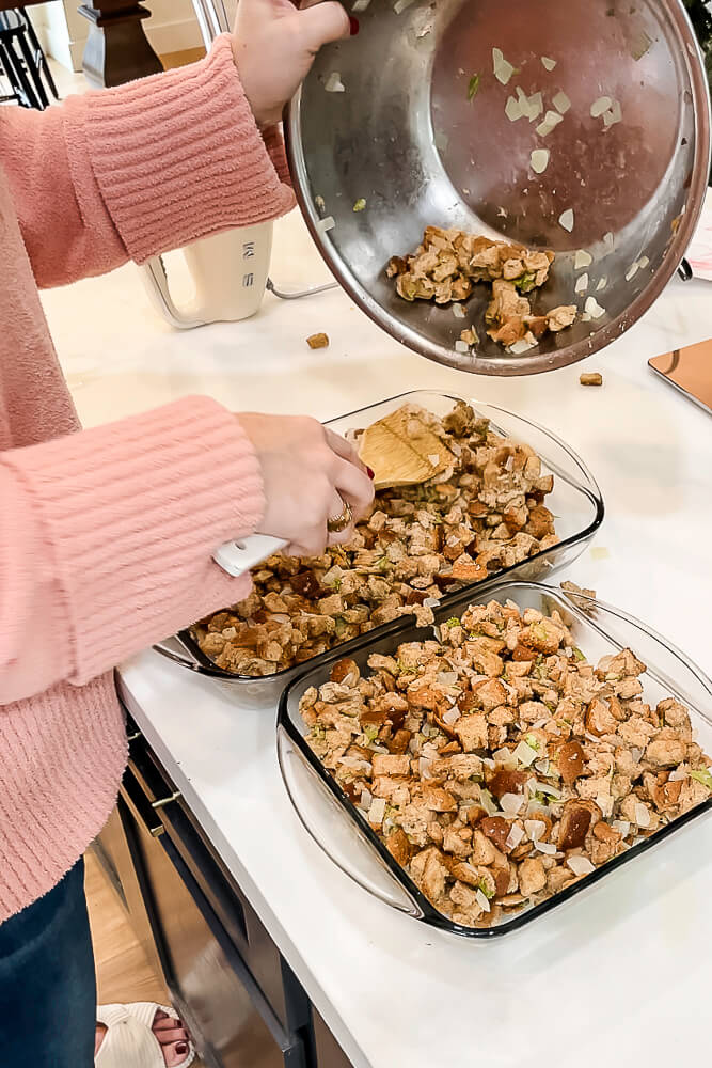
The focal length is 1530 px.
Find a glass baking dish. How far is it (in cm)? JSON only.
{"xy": [560, 502], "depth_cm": 124.3}
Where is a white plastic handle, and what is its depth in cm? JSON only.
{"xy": [247, 553], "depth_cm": 98.5}
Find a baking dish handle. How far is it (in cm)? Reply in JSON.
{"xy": [338, 829], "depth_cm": 100.7}
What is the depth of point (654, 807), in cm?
99.5
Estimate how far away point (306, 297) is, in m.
1.631
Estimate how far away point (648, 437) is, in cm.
137.4
